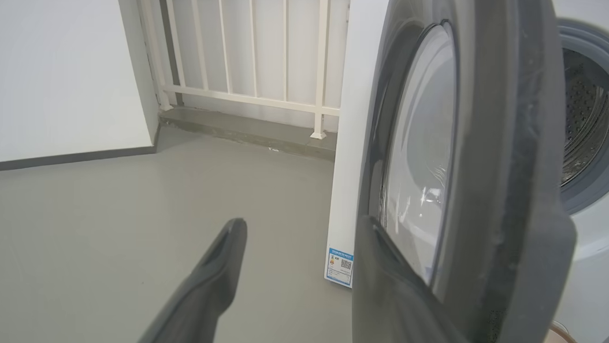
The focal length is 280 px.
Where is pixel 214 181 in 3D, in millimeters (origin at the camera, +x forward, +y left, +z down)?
(1232, 395, 45)

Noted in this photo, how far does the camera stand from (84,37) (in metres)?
1.154

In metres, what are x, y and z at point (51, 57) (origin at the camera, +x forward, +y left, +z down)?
(1.140, 1.058, -0.478)

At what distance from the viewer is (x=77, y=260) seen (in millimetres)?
811

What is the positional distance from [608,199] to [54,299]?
1.186m

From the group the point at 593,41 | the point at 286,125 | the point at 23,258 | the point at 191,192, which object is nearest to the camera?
the point at 593,41

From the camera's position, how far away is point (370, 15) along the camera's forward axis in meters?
0.449

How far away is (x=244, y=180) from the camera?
1236mm

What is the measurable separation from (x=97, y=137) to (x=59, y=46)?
0.410 metres

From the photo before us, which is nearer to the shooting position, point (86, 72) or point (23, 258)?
point (23, 258)

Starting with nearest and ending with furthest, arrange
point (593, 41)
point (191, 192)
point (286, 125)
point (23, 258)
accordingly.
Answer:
1. point (593, 41)
2. point (23, 258)
3. point (191, 192)
4. point (286, 125)

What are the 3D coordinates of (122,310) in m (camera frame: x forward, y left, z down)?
(0.670, 0.449, 0.342)

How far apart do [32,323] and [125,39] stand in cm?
111.2

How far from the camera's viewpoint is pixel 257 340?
61.1 cm

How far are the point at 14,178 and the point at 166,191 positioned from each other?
2.558ft

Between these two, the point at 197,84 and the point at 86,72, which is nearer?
the point at 86,72

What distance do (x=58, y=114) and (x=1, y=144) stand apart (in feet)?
0.940

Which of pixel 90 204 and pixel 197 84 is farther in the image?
pixel 197 84

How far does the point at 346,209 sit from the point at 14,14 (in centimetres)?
145.1

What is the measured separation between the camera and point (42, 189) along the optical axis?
1153 millimetres

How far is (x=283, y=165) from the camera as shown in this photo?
1.374 metres

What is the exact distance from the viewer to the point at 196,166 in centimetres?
135.2

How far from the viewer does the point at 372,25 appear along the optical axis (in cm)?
45.2
